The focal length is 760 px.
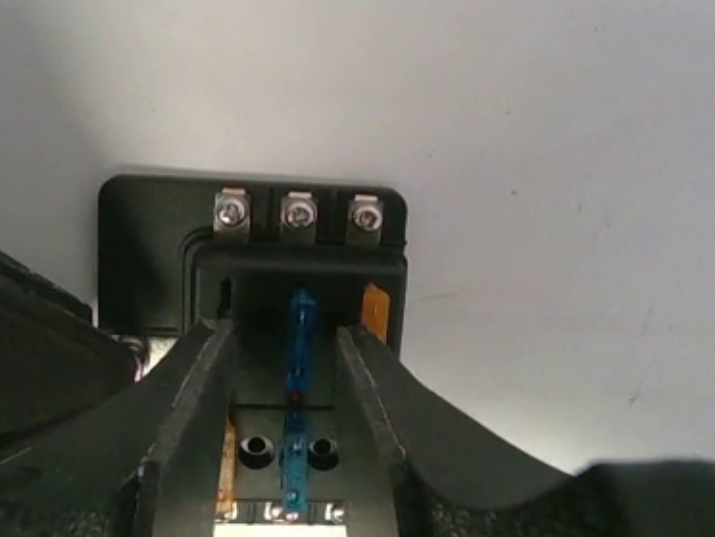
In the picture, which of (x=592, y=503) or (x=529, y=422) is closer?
(x=592, y=503)

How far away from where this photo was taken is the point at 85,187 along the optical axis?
0.166m

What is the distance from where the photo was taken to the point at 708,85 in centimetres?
18.2

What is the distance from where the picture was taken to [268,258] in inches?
6.22

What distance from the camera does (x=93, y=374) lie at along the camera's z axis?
0.491 feet

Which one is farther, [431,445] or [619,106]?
[619,106]

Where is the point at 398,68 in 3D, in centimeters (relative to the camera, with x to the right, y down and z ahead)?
(0.9, -4.5, 17.0)

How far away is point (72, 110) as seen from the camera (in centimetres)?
16.1

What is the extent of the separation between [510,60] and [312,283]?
0.069 meters

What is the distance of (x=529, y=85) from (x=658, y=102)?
1.25 inches

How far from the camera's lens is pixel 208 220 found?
16.7cm

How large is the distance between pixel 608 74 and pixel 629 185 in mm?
27

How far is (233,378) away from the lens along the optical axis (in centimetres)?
14.6

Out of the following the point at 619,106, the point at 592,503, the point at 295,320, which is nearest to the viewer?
the point at 592,503

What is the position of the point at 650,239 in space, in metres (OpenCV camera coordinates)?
(0.071, -0.007, 0.189)

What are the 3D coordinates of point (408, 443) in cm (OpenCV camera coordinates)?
(0.6, 2.0, 8.6)

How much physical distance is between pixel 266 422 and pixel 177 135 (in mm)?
66

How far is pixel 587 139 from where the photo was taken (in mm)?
181

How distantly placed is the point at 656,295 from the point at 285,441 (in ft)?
0.326

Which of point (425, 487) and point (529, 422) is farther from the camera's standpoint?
point (529, 422)

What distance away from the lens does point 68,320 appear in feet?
0.468

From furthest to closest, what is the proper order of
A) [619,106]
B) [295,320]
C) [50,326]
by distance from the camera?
[619,106] → [295,320] → [50,326]

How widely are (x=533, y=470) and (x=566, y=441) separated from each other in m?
0.127
